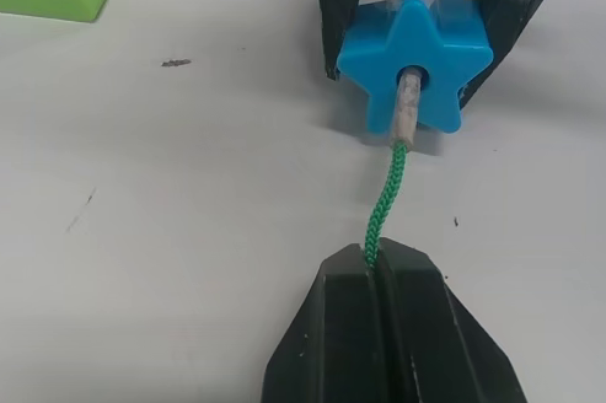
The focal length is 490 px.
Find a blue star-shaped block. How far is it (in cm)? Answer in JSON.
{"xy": [419, 30], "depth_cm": 9.6}
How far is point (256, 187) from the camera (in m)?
0.106
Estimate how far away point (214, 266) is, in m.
0.095
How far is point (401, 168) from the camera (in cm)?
9.9
